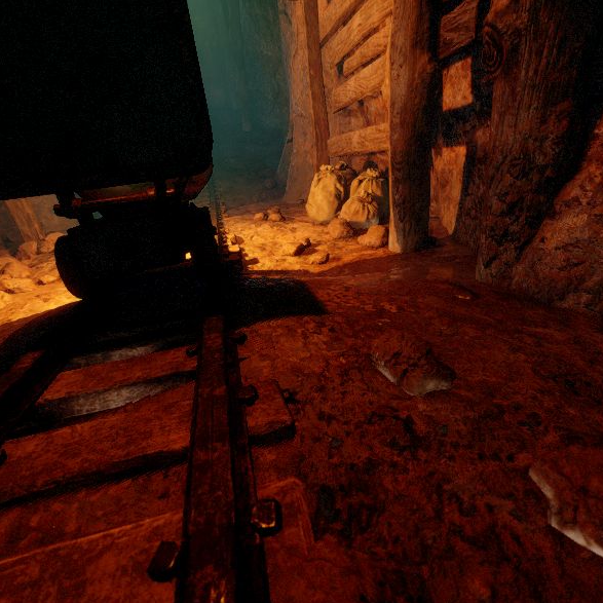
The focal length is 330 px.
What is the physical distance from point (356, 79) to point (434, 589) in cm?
419

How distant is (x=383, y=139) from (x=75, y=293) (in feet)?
9.65

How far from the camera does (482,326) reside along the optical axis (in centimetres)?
145

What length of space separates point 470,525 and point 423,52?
2.71 metres

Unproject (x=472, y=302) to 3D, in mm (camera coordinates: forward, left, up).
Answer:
(1663, -850, -9)

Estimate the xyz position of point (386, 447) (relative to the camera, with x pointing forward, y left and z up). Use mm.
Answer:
(923, -240, -415)

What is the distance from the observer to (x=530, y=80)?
1.46m

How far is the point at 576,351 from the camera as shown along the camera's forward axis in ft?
3.98

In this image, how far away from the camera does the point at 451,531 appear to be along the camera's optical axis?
2.36ft

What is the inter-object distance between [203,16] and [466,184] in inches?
585

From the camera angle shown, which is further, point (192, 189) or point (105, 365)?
point (192, 189)

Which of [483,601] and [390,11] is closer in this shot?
[483,601]

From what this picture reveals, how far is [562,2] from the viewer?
1.34 metres

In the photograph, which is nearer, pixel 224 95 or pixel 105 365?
pixel 105 365

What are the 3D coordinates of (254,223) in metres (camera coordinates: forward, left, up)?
(4.48, 0.65, 1.05)

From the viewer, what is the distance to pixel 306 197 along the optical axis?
664 centimetres

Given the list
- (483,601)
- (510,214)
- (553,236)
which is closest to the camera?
(483,601)

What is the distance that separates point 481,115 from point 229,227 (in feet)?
9.94

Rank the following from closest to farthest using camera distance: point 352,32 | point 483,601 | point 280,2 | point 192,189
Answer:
point 483,601 → point 192,189 → point 352,32 → point 280,2

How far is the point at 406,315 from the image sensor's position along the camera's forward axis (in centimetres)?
162

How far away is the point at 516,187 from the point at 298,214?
3.87 meters

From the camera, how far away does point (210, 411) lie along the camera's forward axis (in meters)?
0.85

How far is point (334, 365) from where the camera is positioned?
1.22m
